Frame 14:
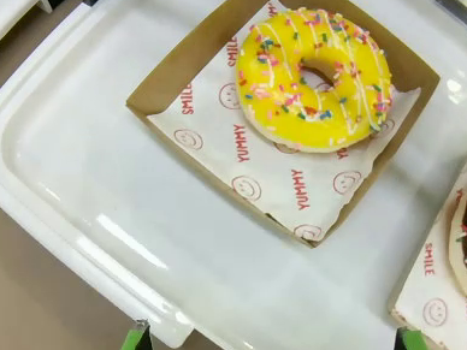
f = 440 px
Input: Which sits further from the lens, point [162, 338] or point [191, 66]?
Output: point [191, 66]
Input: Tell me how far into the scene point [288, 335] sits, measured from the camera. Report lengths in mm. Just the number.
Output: 236
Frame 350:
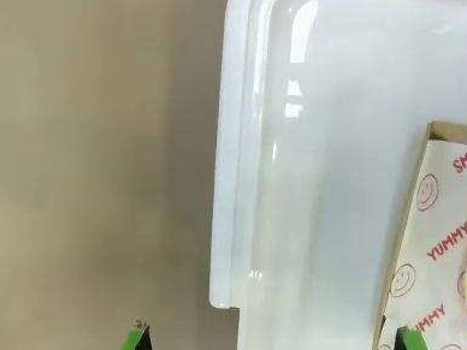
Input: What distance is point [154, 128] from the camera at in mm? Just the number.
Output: 225
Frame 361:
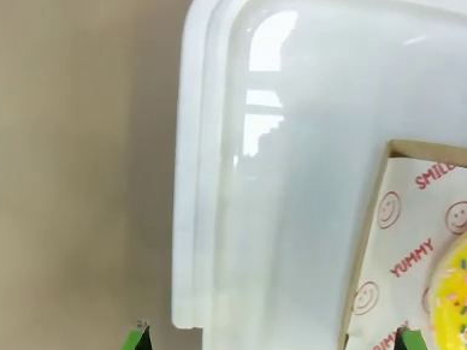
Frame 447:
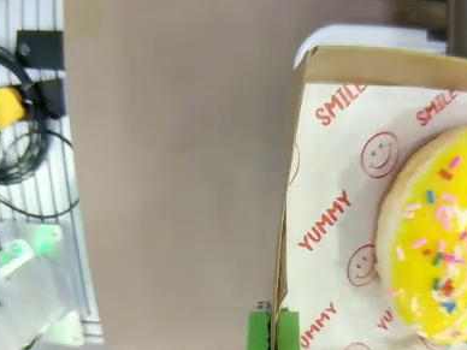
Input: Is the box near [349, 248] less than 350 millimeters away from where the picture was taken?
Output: Yes.
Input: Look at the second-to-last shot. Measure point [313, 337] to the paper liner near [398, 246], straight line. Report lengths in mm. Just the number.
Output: 68
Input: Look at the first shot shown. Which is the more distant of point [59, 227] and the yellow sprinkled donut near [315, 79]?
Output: yellow sprinkled donut near [315, 79]
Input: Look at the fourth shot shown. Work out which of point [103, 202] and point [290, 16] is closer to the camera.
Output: point [290, 16]
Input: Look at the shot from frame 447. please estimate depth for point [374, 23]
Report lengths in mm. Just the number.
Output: 405
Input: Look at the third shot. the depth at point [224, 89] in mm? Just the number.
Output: 189
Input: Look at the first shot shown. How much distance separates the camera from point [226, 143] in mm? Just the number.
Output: 260
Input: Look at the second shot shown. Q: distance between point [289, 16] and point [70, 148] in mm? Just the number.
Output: 138
